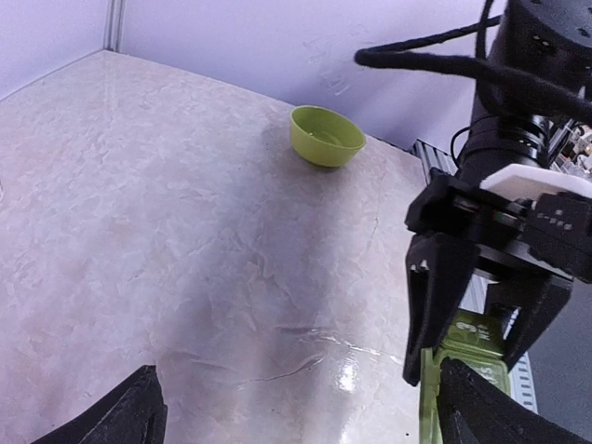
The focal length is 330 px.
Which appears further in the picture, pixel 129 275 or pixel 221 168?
pixel 221 168

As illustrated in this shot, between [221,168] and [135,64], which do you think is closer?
[221,168]

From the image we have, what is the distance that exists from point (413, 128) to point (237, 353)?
59.1cm

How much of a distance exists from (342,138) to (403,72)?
23.6 cm

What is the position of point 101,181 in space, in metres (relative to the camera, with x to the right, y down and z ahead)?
(-0.210, -0.043, 0.313)

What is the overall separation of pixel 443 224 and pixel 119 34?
2.601ft

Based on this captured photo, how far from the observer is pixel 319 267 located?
32.7cm

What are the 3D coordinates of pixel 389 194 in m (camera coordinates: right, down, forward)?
(0.137, -0.041, 0.468)

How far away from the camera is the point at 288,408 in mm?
218

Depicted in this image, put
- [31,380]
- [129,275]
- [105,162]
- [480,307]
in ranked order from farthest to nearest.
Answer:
1. [480,307]
2. [105,162]
3. [129,275]
4. [31,380]

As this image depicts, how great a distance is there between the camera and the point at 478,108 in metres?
0.178

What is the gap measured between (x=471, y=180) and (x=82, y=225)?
320mm

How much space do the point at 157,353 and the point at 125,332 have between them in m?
0.030

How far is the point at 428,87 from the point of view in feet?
1.935

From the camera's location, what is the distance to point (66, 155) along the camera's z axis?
32.1 cm

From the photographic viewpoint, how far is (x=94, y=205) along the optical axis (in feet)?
0.947

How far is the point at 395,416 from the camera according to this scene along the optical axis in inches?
9.18

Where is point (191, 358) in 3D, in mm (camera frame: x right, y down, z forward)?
(-78, 102, 223)

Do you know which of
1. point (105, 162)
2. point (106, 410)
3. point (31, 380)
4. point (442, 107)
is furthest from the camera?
point (442, 107)

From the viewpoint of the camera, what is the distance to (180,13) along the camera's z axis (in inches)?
22.32

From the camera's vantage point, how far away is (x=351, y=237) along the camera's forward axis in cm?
37.3

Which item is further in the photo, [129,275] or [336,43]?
[336,43]

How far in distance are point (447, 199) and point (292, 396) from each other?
18.0cm
